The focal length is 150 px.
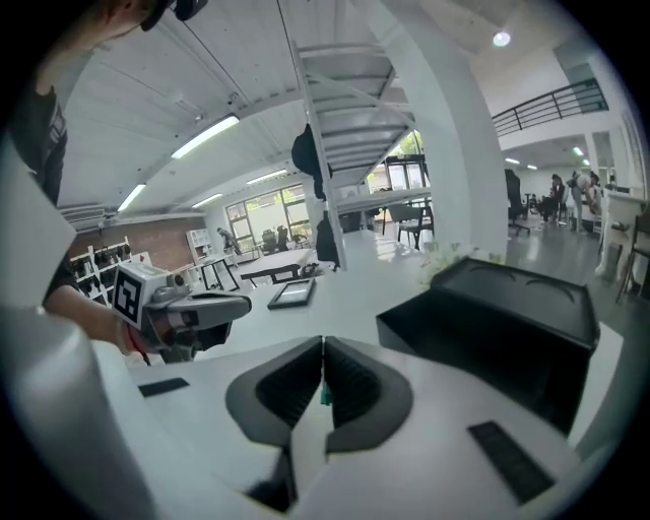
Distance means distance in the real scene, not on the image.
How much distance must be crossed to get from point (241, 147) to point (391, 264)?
3615 millimetres

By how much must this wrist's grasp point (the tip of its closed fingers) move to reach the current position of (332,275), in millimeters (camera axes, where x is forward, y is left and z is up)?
(431, -22, 2)

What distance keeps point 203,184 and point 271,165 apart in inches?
80.25

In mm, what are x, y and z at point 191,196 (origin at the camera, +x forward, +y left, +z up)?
(3324, 3932, 1868)

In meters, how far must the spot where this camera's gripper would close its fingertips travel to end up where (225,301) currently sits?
0.14

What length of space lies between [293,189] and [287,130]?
6.184 feet

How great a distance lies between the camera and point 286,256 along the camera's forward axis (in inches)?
64.72

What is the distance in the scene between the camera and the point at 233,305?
174 millimetres

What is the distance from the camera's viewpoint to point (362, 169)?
4.933 feet

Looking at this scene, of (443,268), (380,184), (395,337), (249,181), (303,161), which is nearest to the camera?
(395,337)

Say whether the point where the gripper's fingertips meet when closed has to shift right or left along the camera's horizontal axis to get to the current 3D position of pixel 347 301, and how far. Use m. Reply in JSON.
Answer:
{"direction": "right", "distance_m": 0.054}

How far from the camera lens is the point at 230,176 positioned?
10.687ft

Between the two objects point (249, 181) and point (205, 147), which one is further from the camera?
point (249, 181)

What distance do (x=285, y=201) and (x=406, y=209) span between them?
378.0 cm

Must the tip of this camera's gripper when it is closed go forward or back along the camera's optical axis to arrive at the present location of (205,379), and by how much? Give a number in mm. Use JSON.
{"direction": "back", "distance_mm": 62}

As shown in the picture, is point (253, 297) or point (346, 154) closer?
point (253, 297)

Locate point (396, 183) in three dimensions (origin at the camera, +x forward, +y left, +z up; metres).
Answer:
(4.854, -2.437, 2.796)

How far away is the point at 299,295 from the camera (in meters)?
0.42

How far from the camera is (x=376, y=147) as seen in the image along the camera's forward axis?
100.0cm

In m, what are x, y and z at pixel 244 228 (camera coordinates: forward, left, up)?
(4.482, 2.695, 1.073)

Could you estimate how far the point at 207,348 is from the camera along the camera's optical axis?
7.33 inches

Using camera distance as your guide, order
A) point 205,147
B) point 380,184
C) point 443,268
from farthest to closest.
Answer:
point 380,184
point 205,147
point 443,268

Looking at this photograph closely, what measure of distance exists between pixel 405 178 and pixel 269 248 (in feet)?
17.35

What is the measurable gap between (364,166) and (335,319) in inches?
62.78

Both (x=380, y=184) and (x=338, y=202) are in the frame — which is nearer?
(x=338, y=202)

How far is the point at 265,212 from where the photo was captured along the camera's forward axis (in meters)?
4.35

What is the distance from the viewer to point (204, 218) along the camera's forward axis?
457.7 cm
